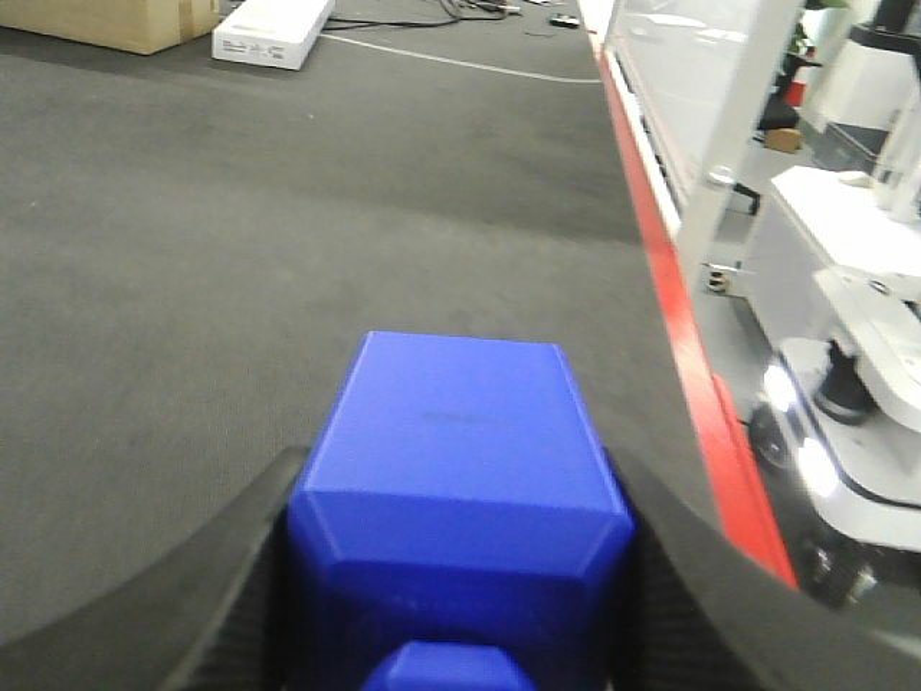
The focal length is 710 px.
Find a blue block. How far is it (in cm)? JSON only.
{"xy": [458, 514], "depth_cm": 9.2}
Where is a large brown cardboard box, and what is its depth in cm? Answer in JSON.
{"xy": [146, 28], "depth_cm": 109.1}
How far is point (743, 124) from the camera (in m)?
0.721
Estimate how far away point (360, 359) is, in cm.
13.5
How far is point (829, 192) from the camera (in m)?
1.999
